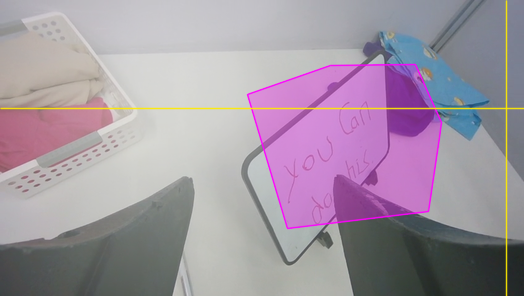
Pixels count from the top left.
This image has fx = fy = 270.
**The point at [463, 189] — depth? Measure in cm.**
53.8

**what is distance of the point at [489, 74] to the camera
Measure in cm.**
67.8

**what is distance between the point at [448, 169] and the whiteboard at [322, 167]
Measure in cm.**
35.9

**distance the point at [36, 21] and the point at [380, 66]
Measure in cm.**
59.6

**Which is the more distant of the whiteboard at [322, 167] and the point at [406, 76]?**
point at [406, 76]

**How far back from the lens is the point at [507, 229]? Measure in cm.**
50.9

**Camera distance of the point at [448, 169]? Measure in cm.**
55.8

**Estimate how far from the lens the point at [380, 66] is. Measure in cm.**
40.4

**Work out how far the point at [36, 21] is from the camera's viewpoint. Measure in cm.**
47.0

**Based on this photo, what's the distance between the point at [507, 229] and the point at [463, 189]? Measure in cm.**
9.9

